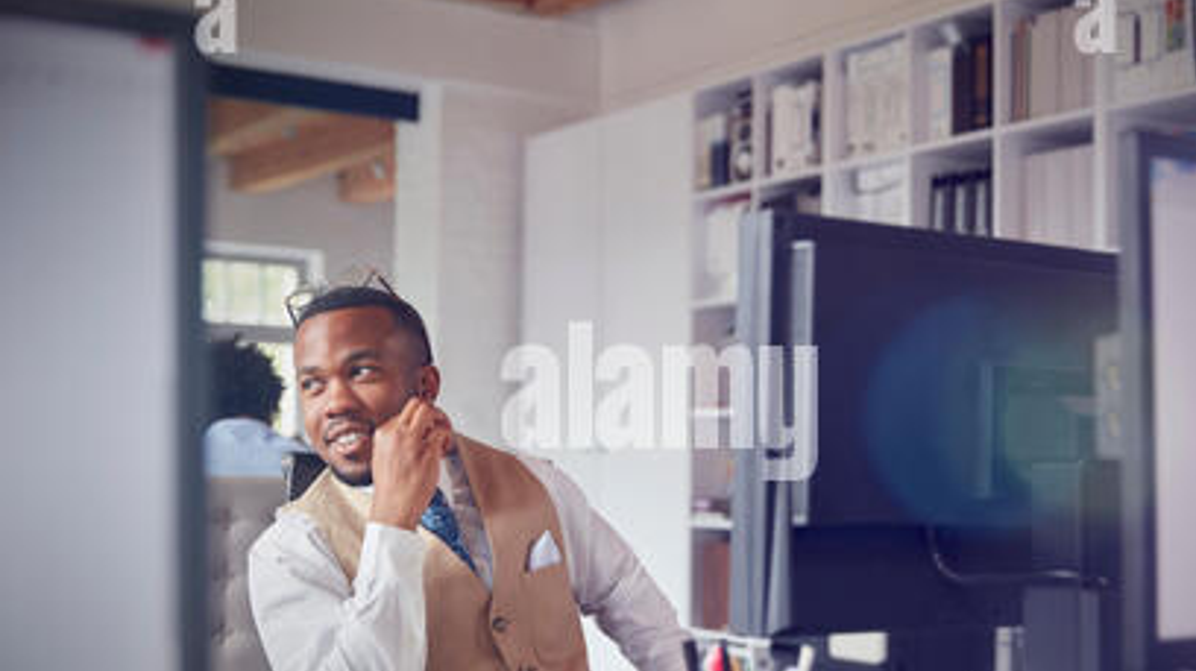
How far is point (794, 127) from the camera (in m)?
4.293
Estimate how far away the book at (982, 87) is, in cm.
374.4
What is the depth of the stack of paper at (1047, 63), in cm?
354.7
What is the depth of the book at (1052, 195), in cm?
353.1
